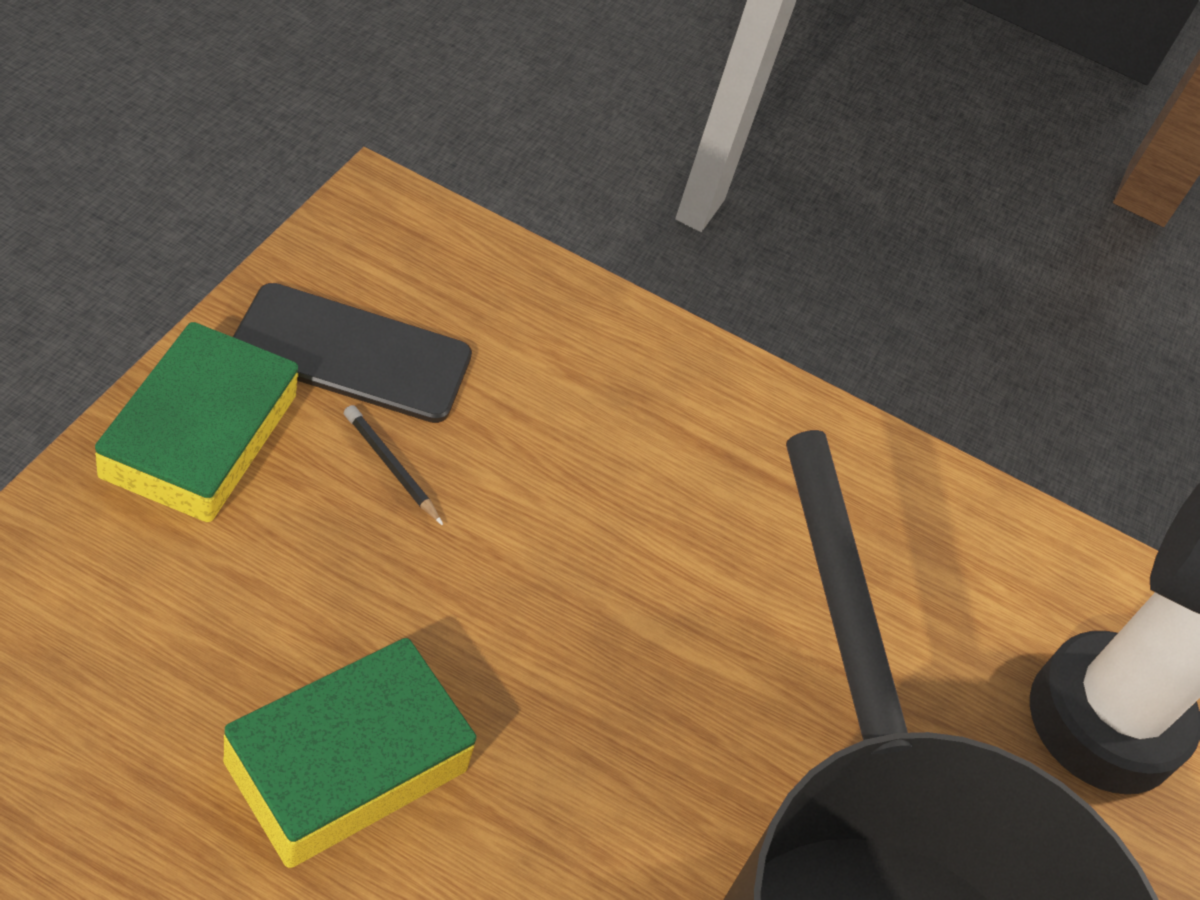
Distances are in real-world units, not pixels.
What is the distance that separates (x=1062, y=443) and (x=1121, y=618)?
1.320m

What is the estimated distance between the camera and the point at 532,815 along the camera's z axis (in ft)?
2.560

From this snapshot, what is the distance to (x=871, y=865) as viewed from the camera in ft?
2.618

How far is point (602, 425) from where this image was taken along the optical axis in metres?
0.956

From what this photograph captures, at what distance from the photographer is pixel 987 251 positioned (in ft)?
8.048

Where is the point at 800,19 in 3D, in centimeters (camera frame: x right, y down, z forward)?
(37.0, -79.5, 276.0)

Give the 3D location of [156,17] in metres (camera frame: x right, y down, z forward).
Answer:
(-0.710, -0.692, 2.390)

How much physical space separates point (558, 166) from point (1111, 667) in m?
1.671

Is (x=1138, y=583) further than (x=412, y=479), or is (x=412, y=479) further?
(x=1138, y=583)

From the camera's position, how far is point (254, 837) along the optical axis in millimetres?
743

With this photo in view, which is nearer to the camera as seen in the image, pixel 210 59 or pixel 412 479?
pixel 412 479

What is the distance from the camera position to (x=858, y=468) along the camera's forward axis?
0.978 m

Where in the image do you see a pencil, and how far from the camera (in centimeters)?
(391, 461), 89.4 centimeters

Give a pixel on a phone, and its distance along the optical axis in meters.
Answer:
(358, 351), 0.942 meters

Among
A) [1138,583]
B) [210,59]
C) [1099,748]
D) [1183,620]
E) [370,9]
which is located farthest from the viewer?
[370,9]

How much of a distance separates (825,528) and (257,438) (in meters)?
0.337

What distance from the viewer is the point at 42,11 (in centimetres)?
234.3

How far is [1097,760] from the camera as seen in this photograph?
84.1 centimetres

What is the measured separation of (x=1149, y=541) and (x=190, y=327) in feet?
5.293
